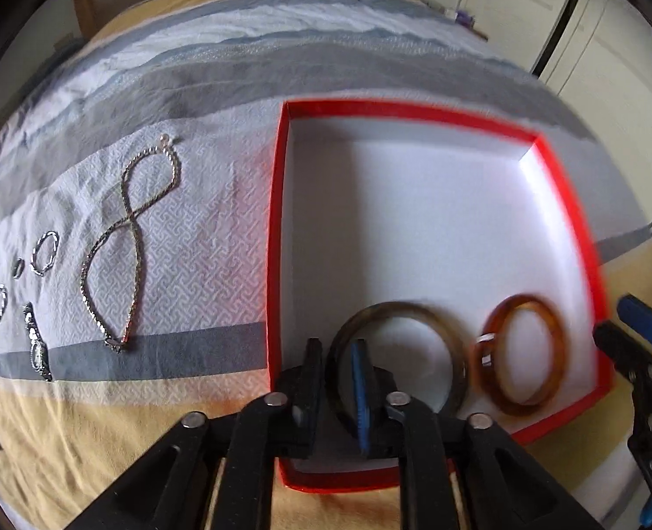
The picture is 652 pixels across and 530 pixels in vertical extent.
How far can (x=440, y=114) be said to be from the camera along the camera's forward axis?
154mm

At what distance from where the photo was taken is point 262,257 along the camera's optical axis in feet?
0.47

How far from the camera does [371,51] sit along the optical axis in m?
0.27

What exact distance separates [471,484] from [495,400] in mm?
94

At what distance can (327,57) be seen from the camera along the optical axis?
24.7 centimetres

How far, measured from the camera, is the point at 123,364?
107 millimetres

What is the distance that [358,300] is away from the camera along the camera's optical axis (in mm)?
137

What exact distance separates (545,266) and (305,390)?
188mm

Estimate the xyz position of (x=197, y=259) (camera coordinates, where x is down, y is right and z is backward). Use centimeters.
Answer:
(-0.4, -7.2, -13.8)

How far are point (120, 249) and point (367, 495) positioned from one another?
197 millimetres

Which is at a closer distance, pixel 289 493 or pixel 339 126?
pixel 289 493

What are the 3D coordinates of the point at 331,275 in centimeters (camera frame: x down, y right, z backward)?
(0.6, 0.3, -14.1)

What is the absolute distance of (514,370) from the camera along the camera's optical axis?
0.12m

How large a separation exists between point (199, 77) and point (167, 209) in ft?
0.64

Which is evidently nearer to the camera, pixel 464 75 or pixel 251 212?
pixel 251 212

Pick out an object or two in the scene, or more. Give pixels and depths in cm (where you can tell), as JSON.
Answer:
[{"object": "white floor", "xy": [417, 224], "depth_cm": 15.8}, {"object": "dark brown bangle", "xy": [399, 309]}, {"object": "watch", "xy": [38, 352]}, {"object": "silver necklace", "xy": [128, 242]}, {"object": "amber bangle", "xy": [522, 298]}]

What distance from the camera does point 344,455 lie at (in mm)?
101

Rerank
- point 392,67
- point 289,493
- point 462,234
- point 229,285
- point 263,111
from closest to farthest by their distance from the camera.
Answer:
point 289,493 < point 229,285 < point 462,234 < point 263,111 < point 392,67
